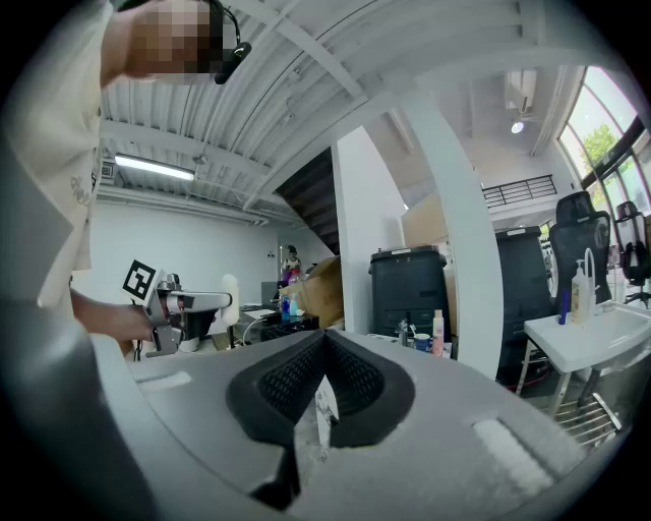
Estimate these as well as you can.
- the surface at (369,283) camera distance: 142.9 cm
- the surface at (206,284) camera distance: 261.5 cm
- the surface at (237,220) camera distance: 318.2 cm
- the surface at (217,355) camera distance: 6.3 cm
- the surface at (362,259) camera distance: 140.4 cm
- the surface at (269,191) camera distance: 235.4 cm
